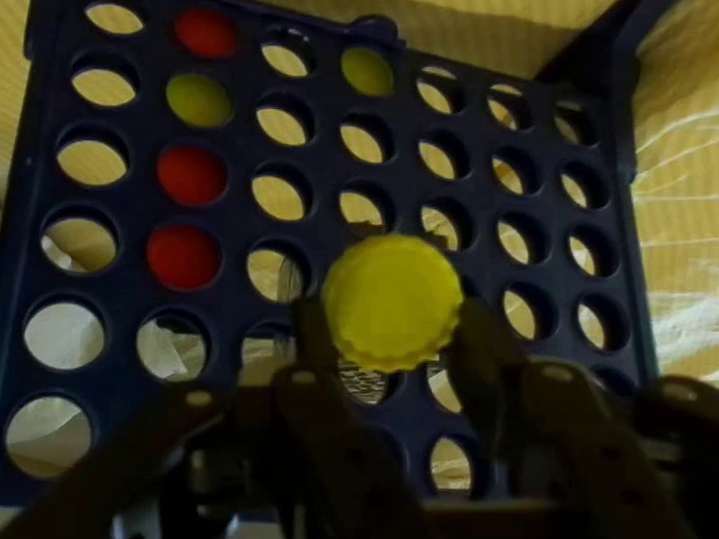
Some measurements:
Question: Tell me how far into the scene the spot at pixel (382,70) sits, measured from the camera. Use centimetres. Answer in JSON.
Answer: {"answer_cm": 29.2}

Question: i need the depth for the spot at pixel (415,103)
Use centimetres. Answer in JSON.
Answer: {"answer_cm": 29.2}

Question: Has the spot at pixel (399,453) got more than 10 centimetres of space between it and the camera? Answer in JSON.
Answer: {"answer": true}

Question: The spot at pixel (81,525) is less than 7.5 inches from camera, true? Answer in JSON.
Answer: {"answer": true}

